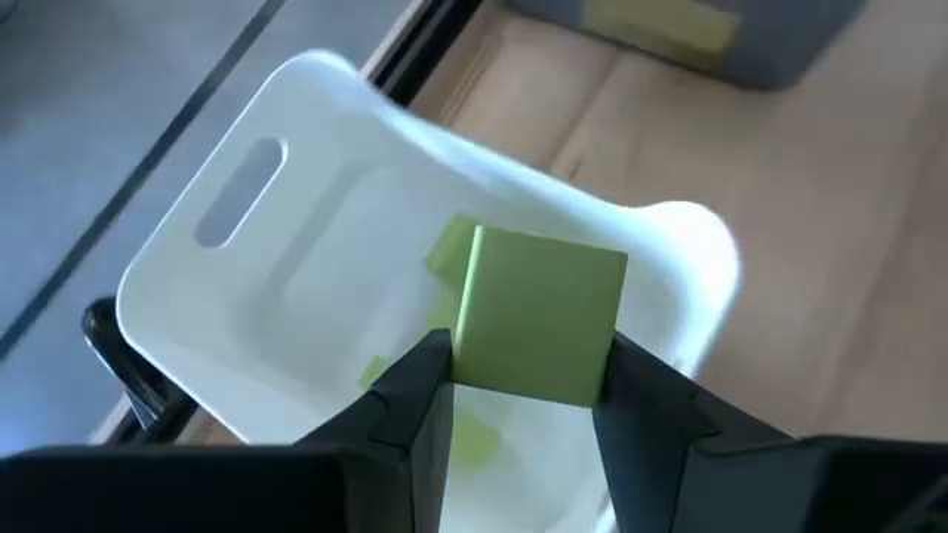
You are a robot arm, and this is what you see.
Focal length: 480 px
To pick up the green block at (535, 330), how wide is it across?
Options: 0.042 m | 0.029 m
0.029 m
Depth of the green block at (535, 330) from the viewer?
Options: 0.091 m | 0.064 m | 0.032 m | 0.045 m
0.091 m
